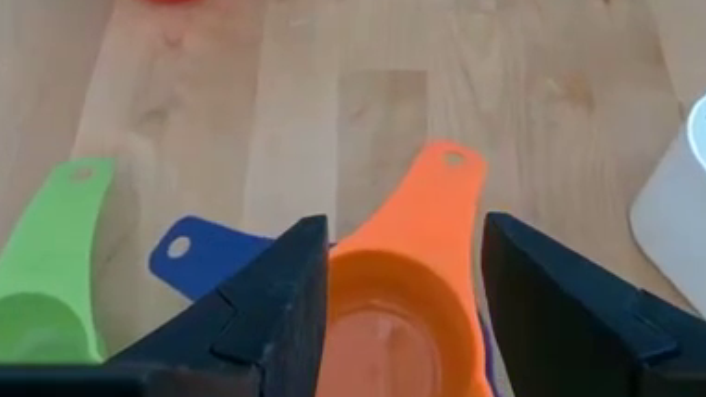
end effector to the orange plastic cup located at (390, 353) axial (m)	0.11
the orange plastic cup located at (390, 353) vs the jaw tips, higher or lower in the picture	lower
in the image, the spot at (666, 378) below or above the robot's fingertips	below
